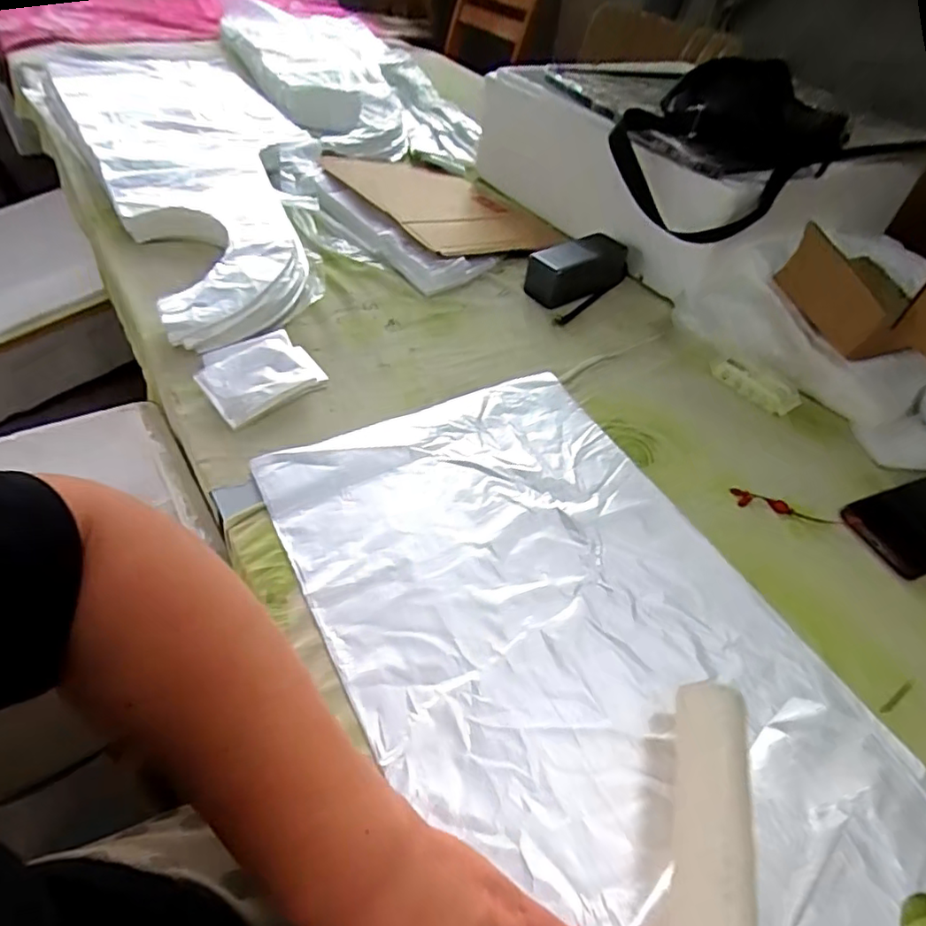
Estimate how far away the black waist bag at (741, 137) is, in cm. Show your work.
Edges: (634, 202), (794, 87)
True span ≈ 22.5 cm
Span in pixels = √((794 − 634)² + (202 − 87)²) = 197 px
Focal length ≈ 580 px
Distance = focal length × true span / span in pixels = 580 × 22.5 / 197 = 66.2 cm
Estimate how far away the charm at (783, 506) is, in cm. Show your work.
Edges: (734, 499), (841, 522)
True span ≈ 9.7 cm
Span in pixels = √((841 − 734)² + (522 − 499)²) = 109 px
Distance = focal length × true span / span in pixels = 580 × 9.7 / 109 = 51.6 cm
